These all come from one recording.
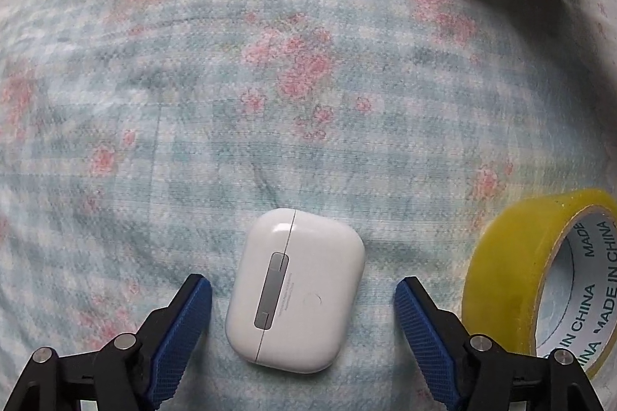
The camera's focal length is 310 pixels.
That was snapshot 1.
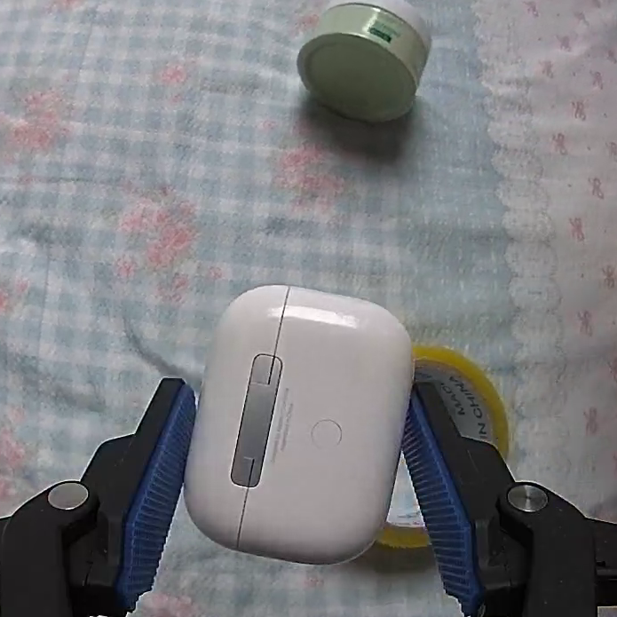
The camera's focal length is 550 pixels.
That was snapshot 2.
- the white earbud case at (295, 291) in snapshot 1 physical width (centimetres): 4.1
